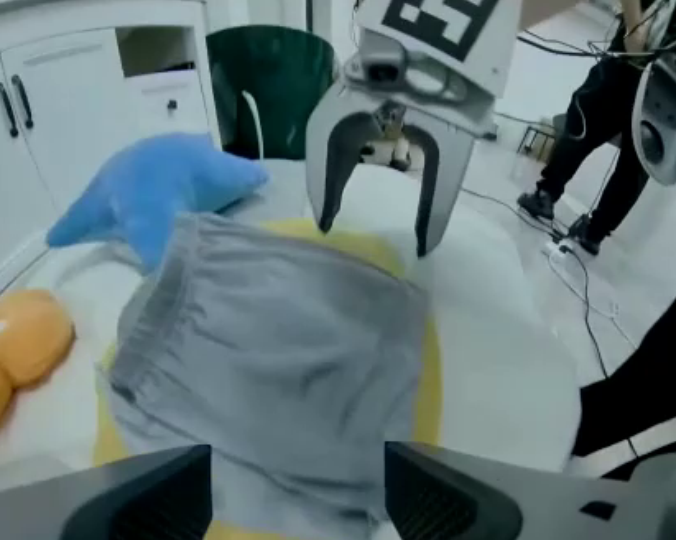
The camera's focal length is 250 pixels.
[INFO] farther one between pixel [99, 412] and pixel [517, 320]: Pixel [517, 320]
[INFO] pixel [438, 303] distance from viewpoint: 24.6 cm
[INFO] pixel [291, 209] depth value: 44.2 cm
[INFO] less depth (pixel [412, 471] vs pixel [454, 343]): Pixel [412, 471]
